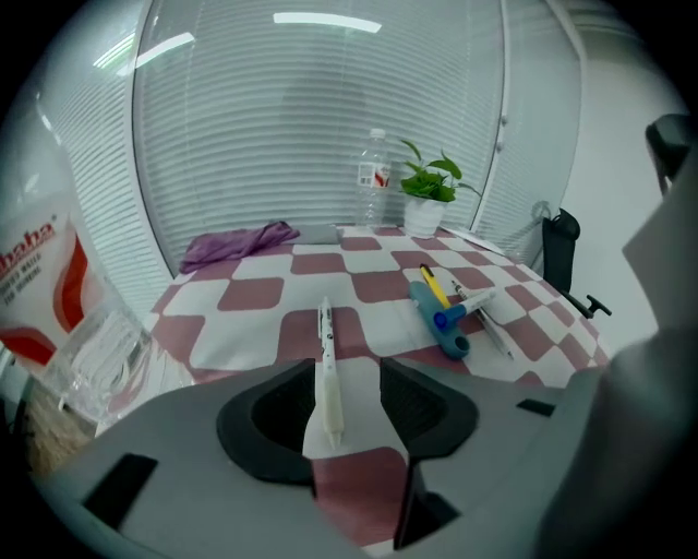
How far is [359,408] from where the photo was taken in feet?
0.344

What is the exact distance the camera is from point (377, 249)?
12.83 inches

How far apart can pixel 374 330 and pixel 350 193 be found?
388mm

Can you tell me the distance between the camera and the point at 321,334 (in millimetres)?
154

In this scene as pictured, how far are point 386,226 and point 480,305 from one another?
342mm

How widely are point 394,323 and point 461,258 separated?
26.5 centimetres

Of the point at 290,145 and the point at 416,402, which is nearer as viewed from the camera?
the point at 416,402

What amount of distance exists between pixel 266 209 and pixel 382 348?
1.418 feet

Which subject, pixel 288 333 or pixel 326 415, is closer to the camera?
pixel 326 415

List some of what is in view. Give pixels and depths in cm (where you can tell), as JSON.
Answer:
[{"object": "upright water bottle", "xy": [373, 192]}, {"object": "white pen", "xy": [326, 371], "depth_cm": 11.9}]

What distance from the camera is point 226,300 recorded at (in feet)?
0.608

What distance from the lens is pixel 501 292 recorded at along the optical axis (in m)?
0.230

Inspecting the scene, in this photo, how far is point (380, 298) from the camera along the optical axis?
208 millimetres

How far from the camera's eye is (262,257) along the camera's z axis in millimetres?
279

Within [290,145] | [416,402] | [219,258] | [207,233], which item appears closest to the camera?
[416,402]

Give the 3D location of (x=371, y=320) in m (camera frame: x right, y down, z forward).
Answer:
(0.024, 0.047, 0.178)

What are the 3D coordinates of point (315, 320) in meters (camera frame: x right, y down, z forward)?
(-0.037, 0.046, 0.173)

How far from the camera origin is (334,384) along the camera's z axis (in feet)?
0.363
